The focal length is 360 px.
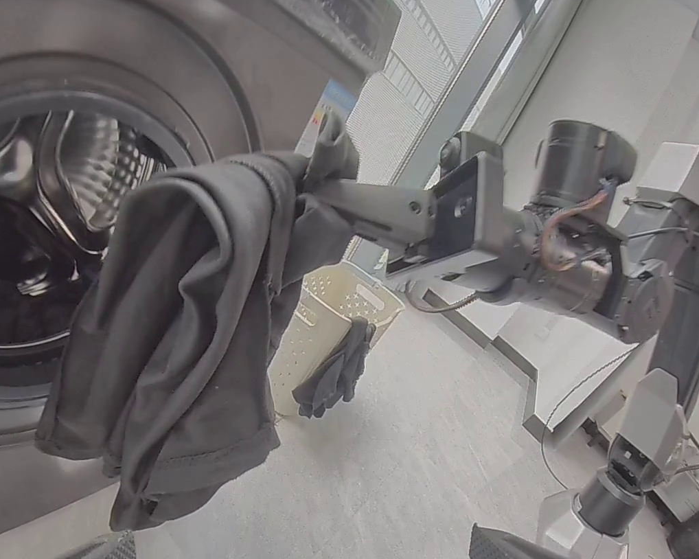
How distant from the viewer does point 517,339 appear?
8.663 ft

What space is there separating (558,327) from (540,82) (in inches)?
65.63

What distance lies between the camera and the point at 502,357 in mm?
2598

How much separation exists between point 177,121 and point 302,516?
749 mm

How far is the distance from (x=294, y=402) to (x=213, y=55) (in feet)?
2.521

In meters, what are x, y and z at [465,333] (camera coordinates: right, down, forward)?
(0.866, 0.376, 2.601)

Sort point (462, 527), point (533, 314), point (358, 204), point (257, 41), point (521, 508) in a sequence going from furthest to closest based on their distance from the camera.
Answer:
1. point (533, 314)
2. point (521, 508)
3. point (462, 527)
4. point (257, 41)
5. point (358, 204)

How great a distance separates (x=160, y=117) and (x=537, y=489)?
169.6 cm

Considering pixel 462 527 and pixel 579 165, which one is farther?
pixel 462 527

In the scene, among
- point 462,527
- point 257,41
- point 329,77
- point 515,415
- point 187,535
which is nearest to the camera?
point 257,41

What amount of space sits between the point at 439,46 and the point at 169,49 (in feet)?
5.883

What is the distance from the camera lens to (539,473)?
1385 mm

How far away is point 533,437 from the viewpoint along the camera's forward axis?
168.1cm

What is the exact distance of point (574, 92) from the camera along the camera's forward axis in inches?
81.26

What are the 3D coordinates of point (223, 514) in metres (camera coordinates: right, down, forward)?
(-0.237, 0.450, 0.562)

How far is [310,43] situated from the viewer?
0.321m

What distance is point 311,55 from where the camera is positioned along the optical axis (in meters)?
0.333

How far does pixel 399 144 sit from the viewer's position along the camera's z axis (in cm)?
193.6

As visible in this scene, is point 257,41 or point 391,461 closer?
point 257,41

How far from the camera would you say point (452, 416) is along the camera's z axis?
1408 mm

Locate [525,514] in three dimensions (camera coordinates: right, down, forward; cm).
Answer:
(68.2, 81.6, 107.2)

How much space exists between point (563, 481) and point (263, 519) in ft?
5.081
